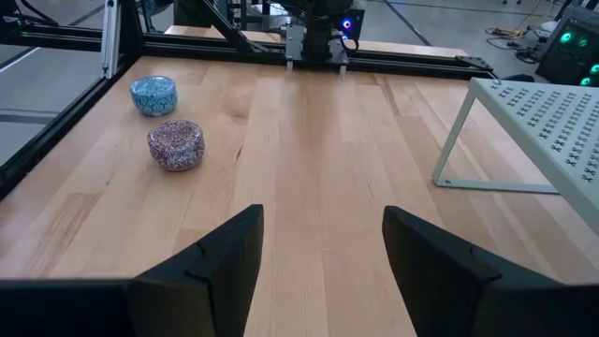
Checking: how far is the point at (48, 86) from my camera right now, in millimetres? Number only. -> 1997
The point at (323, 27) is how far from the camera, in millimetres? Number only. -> 578
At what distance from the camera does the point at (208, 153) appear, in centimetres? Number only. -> 39.3
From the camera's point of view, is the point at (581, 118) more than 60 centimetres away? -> No
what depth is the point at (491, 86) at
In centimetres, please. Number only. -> 29.7
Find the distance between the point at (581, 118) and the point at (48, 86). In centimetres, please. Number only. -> 262.4
